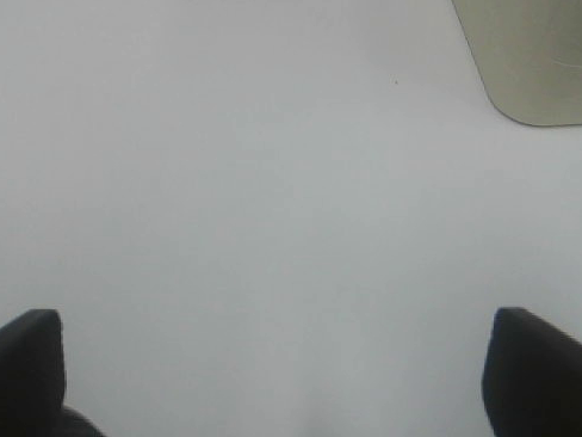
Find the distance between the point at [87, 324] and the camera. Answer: 13.2 inches
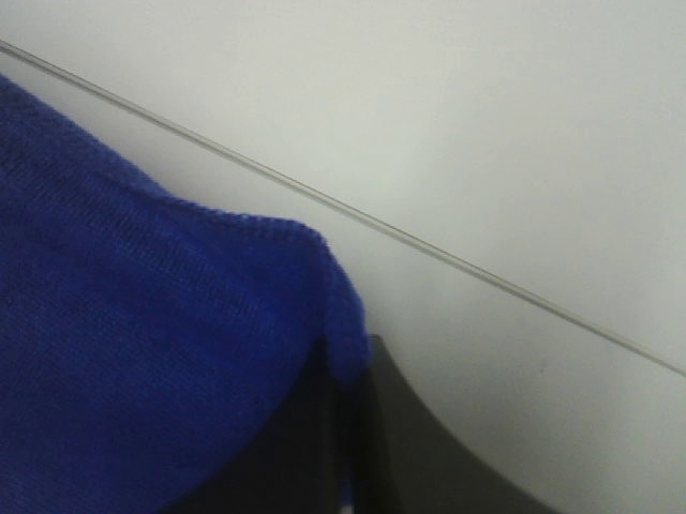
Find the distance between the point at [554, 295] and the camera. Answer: 6.8 inches
